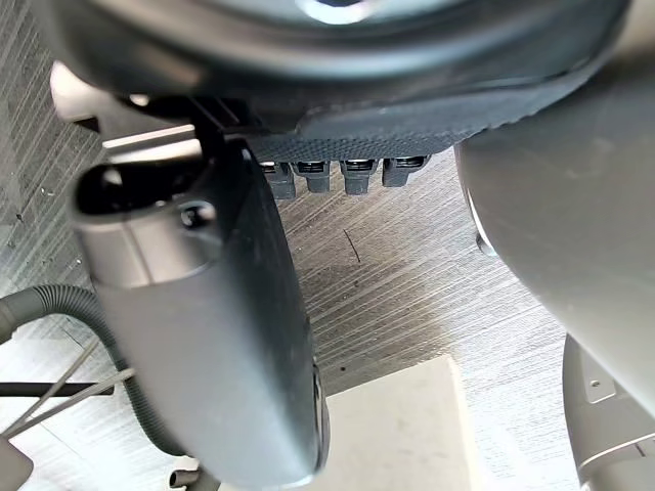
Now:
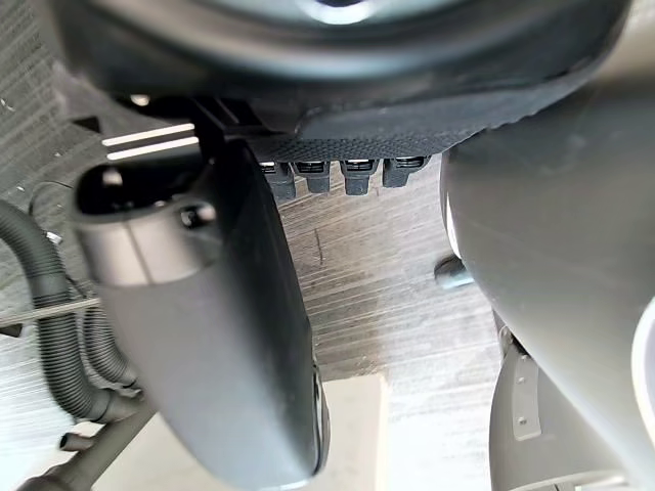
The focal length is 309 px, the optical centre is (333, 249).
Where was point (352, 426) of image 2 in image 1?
[430, 412]
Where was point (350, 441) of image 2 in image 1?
[432, 427]
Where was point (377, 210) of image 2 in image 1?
[401, 196]
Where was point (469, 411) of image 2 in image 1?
[550, 372]
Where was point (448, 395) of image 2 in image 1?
[523, 361]
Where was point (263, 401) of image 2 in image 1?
moved
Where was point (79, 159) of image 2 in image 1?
hidden
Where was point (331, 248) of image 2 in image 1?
[364, 244]
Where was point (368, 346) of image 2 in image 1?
[427, 330]
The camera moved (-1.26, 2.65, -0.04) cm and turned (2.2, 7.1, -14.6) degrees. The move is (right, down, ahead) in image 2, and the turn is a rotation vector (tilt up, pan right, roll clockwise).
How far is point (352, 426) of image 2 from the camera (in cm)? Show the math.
In image 1: (430, 412)
Lens distortion: small
With the camera's turn undone = (430, 412) rotated by (-2.2, -7.1, 14.6) degrees = (346, 438)
Shift in y = 438 - 426 = 12 px
Pixels from centre = 438 - 249 = 189 px
Depth = (focal length × move down - pixels from centre × move ahead) / shift = (309 × 2.65 - 189 × (-0.04)) / 12 = (818.85 - (-7.56)) / 12 = 826.41 / 12 = 68.9 cm
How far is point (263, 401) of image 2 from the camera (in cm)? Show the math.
In image 1: it moved, so can't triangulate
Depth ≈ 6.3 cm
